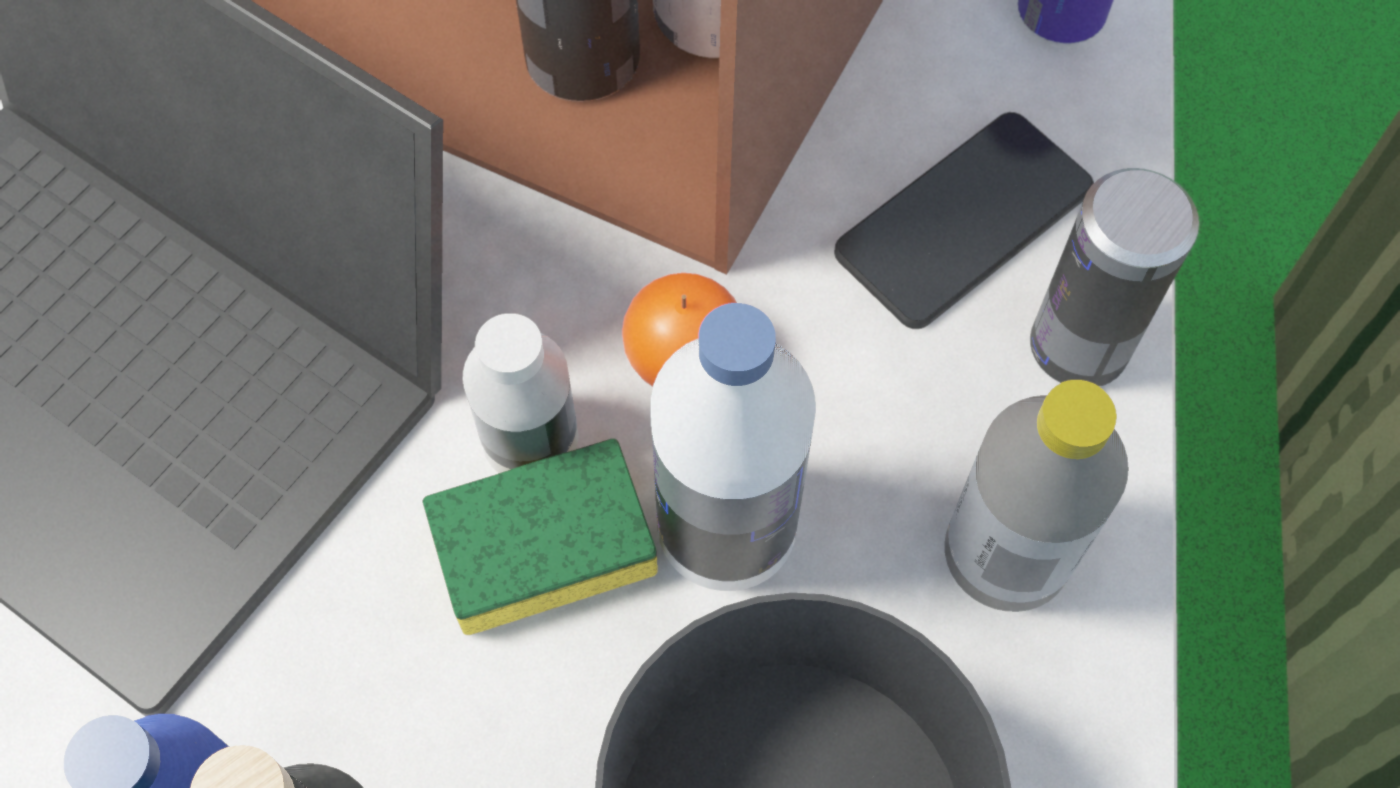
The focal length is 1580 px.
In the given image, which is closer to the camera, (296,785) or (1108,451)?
(296,785)

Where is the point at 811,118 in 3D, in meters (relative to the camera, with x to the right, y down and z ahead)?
(0.063, -0.155, 0.892)

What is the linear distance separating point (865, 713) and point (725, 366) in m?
0.226

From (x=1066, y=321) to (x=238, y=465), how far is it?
41.8cm

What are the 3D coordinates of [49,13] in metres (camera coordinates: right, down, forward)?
(-0.324, -0.190, 0.790)

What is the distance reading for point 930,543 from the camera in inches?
31.19

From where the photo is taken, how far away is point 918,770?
739 mm

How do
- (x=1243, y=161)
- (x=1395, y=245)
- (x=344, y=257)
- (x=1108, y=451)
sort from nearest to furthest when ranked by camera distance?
(x=1108, y=451)
(x=344, y=257)
(x=1395, y=245)
(x=1243, y=161)

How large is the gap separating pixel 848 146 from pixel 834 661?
305 mm

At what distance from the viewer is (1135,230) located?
0.715 metres

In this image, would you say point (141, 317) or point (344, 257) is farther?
point (141, 317)

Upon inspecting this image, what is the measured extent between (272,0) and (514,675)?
434 millimetres

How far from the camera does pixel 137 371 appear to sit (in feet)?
2.683

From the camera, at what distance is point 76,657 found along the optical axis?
0.753 metres

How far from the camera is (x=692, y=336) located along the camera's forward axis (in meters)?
0.780

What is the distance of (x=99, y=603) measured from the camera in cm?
76.5

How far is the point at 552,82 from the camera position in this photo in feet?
2.900
